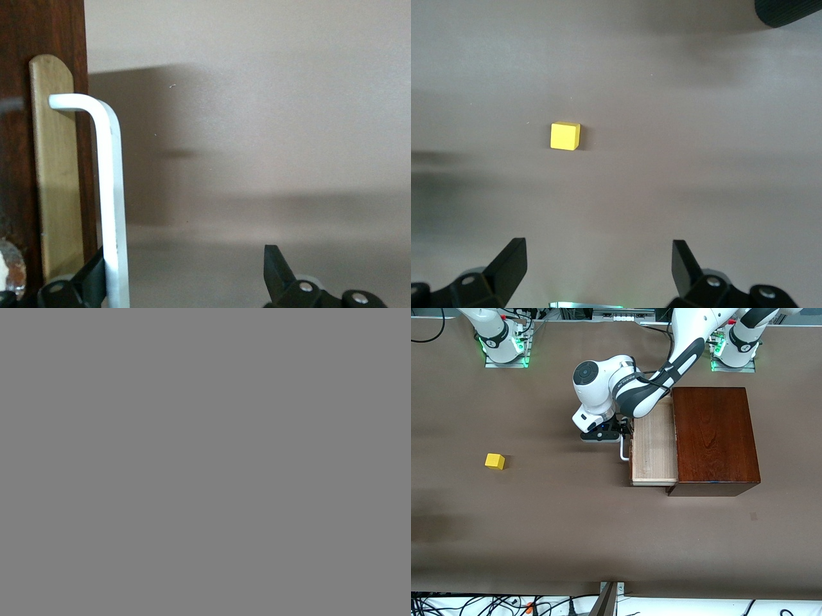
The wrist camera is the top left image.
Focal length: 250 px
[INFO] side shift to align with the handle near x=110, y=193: Left: 3.7cm
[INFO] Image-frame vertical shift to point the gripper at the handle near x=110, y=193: Up
